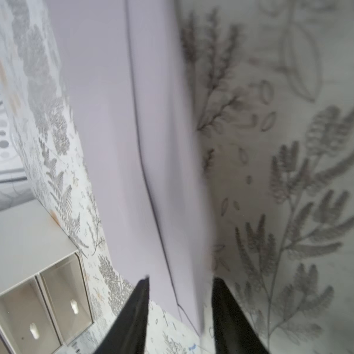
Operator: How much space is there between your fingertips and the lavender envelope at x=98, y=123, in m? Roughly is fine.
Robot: 0.11
